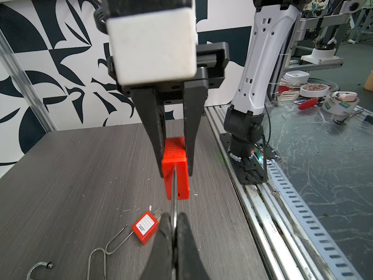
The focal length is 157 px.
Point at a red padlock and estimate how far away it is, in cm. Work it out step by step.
Pixel: (181, 174)
Opposite edges: (162, 170), (187, 167)
Size in the image = sqrt((187 - 162)^2 + (170 - 167)^2) = 25 px
True size ≈ 2.0 cm
Depth = focal length * true size / size in the image = 157 * 2.0 / 25 = 12.6 cm
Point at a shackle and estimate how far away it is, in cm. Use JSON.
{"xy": [174, 193], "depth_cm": 9.7}
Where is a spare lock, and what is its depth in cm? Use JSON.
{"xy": [145, 227], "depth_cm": 31.9}
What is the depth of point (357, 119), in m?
0.549
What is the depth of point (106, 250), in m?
0.310
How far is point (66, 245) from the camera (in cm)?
32.6
